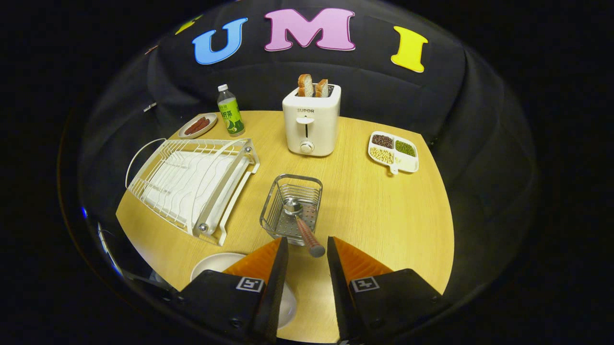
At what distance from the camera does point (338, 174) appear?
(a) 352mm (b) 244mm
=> a
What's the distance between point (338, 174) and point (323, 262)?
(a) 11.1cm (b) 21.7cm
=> b
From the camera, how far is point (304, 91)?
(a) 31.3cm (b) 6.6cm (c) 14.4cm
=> a
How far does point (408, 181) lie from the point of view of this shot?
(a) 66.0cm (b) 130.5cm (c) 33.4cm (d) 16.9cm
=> c
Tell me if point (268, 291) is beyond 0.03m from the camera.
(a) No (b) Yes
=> b
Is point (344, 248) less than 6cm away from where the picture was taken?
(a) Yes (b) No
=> b
